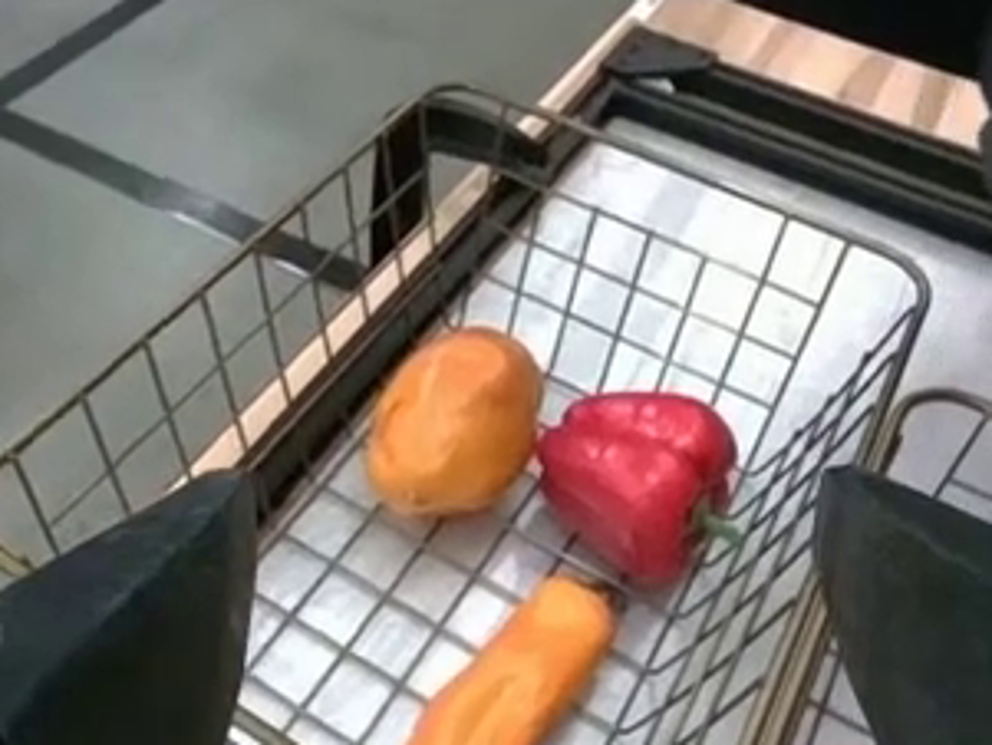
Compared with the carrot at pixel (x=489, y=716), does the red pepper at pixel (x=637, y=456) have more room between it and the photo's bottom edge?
Yes.

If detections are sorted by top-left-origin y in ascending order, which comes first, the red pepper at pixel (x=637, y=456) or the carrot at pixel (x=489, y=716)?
The red pepper.

